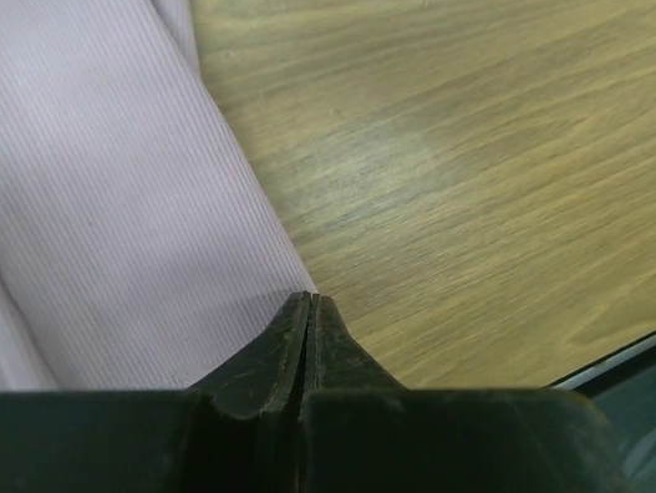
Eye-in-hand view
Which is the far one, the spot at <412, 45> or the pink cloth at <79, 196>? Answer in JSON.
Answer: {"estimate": "spot at <412, 45>"}
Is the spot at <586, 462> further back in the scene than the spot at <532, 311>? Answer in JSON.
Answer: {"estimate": false}
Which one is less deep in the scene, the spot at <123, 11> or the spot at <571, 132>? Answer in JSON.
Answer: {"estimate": "spot at <123, 11>"}
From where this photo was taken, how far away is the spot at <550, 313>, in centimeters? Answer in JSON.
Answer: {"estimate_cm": 20.7}
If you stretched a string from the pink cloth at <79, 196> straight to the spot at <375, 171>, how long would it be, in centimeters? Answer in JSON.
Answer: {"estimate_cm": 9.2}
